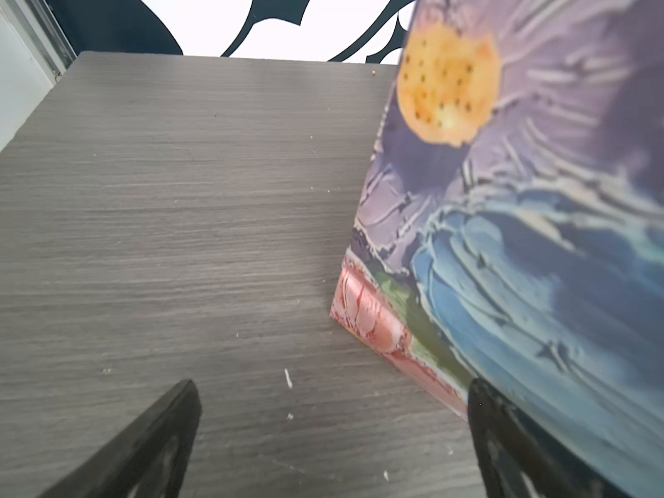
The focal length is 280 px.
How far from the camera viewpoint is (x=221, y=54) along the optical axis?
0.38m

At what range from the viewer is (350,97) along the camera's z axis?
0.33m

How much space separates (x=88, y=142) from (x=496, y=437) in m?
0.34

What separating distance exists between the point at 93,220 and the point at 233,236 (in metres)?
0.10

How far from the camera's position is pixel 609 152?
0.05m

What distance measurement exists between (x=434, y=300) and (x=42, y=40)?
51.6 centimetres

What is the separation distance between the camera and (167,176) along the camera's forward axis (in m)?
0.23

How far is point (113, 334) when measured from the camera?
6.30 inches

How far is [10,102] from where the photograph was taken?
0.30 meters

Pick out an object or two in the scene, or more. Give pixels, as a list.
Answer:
- printed bag wall [568, 258]

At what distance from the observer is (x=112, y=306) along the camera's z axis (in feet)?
0.55

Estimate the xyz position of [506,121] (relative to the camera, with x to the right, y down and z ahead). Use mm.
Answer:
(38, -27, 62)

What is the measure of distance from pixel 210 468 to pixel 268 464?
0.03m

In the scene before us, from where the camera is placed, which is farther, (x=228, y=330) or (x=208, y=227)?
(x=208, y=227)

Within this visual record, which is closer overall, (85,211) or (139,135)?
(85,211)

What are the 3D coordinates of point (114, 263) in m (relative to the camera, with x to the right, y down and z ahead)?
(-0.148, 0.009, 0.183)

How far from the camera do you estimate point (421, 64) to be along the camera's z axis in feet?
0.23

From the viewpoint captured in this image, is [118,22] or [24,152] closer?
[24,152]
